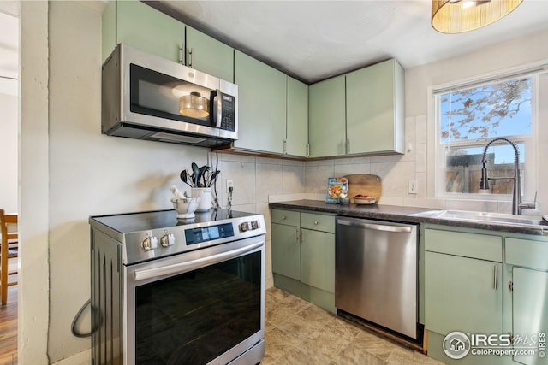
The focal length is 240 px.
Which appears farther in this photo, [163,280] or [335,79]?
[335,79]

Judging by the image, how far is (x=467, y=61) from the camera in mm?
2002

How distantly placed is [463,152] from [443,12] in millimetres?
1223

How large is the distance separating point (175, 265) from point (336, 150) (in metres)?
1.82

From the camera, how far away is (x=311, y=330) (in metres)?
1.86

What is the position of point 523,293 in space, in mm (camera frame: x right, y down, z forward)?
(1353, 603, 1294)

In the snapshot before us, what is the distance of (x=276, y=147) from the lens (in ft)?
7.38

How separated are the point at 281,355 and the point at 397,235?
114cm

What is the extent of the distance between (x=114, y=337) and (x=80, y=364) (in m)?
0.67

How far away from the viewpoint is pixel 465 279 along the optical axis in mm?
1459

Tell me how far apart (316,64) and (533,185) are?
1.96 m

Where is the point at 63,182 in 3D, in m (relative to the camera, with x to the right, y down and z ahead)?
(-1.23, 0.00, 1.39)

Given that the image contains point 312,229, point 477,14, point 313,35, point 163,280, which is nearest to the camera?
point 163,280

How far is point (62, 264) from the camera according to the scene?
4.58ft

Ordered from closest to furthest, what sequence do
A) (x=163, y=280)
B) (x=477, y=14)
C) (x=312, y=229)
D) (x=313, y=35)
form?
(x=163, y=280)
(x=477, y=14)
(x=313, y=35)
(x=312, y=229)

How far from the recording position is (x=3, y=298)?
2.20 meters

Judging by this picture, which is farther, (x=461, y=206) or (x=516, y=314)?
(x=461, y=206)

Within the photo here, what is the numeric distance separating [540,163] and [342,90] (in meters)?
1.59

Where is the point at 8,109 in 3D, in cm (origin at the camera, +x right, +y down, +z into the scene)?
(-377, -103, 338)

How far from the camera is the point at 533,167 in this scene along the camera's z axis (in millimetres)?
1743

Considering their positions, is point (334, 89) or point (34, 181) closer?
point (34, 181)

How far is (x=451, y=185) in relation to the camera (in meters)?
2.08

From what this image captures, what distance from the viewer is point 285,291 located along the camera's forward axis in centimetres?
249
